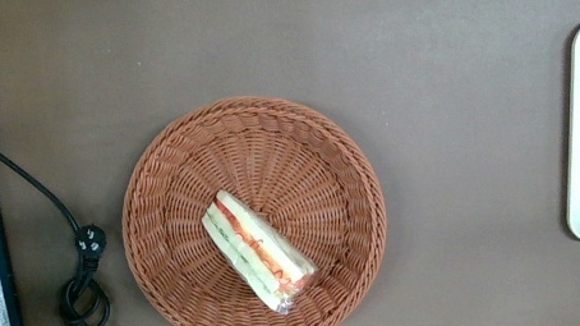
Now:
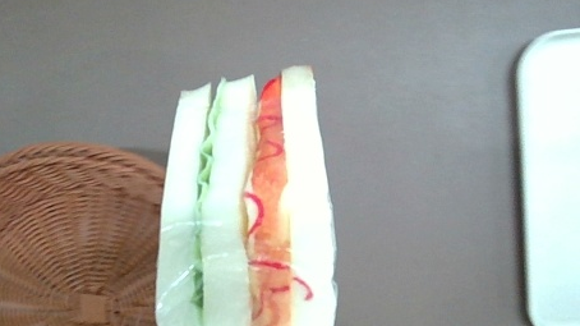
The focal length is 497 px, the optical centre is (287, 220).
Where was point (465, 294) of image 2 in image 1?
[523, 209]
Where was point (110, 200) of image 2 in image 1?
[270, 140]
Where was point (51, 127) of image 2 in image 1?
[219, 83]
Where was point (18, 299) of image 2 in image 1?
[194, 218]
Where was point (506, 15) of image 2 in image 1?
[566, 1]
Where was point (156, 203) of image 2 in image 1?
[306, 143]
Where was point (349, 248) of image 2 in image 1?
[442, 176]
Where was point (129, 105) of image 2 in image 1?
[281, 67]
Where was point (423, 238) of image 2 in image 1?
[495, 168]
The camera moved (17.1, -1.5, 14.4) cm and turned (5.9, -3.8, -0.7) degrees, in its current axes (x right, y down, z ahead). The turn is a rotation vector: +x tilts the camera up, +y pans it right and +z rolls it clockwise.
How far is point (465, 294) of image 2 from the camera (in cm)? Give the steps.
In image 1: (523, 209)
Lens distortion: small
With the camera's turn undone = (523, 209) rotated by (-5.9, 3.8, 0.7) degrees = (565, 264)
Shift in x = 565 - 465 = 100 px
Pixels from centre = 565 - 287 = 278 px
Depth = (focal length × move right - pixels from centre × move ahead) / shift = (497 × 17.1 - 278 × 14.4) / 100 = (8498.7 - 4003.2) / 100 = 4495.5 / 100 = 45.0 cm
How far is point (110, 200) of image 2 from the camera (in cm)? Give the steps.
In image 1: (270, 140)
Lens distortion: small
With the camera's turn undone = (270, 140) rotated by (-5.9, 3.8, 0.7) degrees = (304, 192)
Shift in x = 304 - 110 = 194 px
Pixels from centre = 304 - 287 = 17 px
Depth = (focal length × move right - pixels from centre × move ahead) / shift = (497 × 17.1 - 17 × 14.4) / 194 = (8498.7 - 244.8) / 194 = 8253.9 / 194 = 42.5 cm
